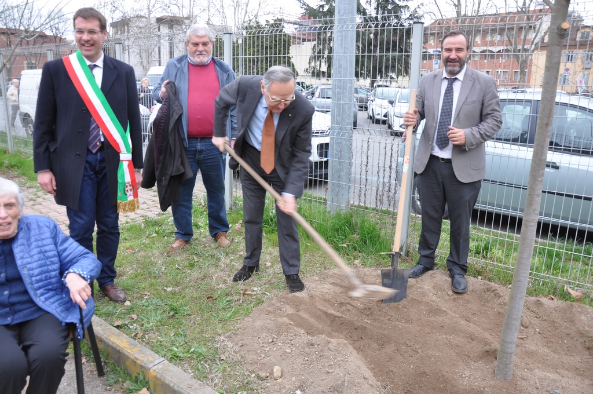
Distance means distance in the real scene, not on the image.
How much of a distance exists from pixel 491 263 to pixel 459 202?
2.95 ft

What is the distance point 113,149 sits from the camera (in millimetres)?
3791

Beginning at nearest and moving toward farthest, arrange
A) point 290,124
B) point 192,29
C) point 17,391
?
point 17,391 → point 290,124 → point 192,29

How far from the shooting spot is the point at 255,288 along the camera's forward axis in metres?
4.25

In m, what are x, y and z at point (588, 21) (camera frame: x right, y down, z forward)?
(2.38, -1.43, 3.81)

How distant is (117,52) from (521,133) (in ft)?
21.8

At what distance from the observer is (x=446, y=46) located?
3.99 m

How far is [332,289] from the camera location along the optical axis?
4.24m

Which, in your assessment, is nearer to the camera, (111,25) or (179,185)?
(179,185)

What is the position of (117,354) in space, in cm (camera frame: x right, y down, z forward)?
(-126, 111, 329)

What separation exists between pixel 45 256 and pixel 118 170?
1287 mm

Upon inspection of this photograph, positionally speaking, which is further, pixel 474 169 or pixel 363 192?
pixel 363 192

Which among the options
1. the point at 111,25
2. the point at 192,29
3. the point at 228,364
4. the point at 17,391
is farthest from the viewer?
the point at 111,25

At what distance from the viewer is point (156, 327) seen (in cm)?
363

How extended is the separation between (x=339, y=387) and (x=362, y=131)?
294 centimetres

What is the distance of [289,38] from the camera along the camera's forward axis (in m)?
5.57

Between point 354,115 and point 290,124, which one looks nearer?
point 290,124

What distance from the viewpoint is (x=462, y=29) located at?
171 inches

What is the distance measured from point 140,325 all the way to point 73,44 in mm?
7890

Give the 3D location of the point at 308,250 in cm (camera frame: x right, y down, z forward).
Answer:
(14, 59, 514)

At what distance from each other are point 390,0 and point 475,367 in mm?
4049

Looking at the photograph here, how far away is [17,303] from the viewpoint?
2623 millimetres

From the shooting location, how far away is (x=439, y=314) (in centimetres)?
386
